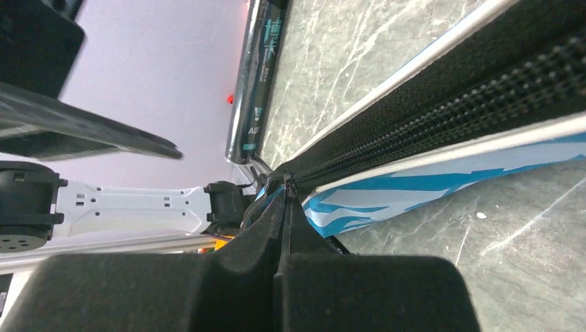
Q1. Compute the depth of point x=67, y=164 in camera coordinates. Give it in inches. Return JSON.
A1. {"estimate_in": 25.4}

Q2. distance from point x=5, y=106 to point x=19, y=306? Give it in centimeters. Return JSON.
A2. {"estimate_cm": 9.0}

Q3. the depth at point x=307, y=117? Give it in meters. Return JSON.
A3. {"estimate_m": 0.499}

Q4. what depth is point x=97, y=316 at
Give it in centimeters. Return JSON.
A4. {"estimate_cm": 2.9}

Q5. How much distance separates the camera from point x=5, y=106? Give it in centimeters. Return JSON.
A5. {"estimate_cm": 8.9}

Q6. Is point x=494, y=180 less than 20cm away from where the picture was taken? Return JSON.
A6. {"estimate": false}

